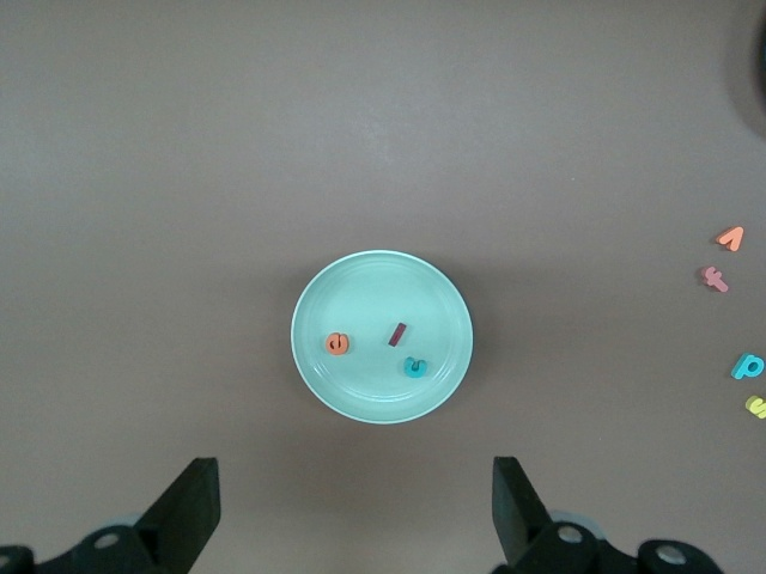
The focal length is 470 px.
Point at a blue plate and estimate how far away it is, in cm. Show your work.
Pixel: (371, 292)
Edge pixels: (291, 337), (472, 337)
Size in the image = 472 - 291 = 181 px
True size ≈ 19.7 cm
Distance from the camera = focal length × true size / size in the image = 470 × 19.7 / 181 = 51.2 cm
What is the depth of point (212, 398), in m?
0.553
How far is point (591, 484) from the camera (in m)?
0.560
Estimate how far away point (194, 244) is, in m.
0.514
